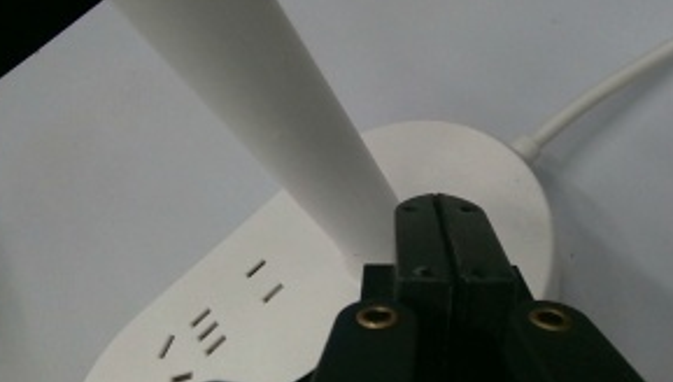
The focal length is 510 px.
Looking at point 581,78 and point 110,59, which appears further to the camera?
point 110,59

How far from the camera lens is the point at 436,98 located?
222 mm

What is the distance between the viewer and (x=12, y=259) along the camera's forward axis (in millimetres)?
287

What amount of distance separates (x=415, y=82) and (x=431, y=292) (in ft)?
0.57

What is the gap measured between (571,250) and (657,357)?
4.1cm

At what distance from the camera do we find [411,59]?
241 mm

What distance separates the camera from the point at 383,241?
126mm

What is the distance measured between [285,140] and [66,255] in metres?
0.21

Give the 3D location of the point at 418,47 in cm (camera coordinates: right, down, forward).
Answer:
(4.0, -6.9, 24.4)

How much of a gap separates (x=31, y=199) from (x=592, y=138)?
303 mm

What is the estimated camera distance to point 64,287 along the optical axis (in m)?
0.26

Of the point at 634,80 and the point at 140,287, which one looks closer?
the point at 634,80

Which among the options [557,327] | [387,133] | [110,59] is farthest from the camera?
[110,59]

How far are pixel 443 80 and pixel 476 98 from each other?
0.02 metres

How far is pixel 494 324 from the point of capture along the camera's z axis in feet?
0.23

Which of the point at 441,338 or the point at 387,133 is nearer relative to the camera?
the point at 441,338

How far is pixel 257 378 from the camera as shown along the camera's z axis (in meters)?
0.15

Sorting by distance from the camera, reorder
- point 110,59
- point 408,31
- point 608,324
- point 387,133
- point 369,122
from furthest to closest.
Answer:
point 110,59 → point 408,31 → point 369,122 → point 387,133 → point 608,324

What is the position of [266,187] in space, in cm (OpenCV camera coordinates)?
(-3.1, -0.2, 23.6)

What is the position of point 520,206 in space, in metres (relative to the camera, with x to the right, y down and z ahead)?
(0.055, 0.005, 0.146)

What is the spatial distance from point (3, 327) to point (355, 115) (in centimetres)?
20.1

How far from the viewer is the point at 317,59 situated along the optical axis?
0.889ft

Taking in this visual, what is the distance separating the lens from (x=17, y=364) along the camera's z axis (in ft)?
0.80
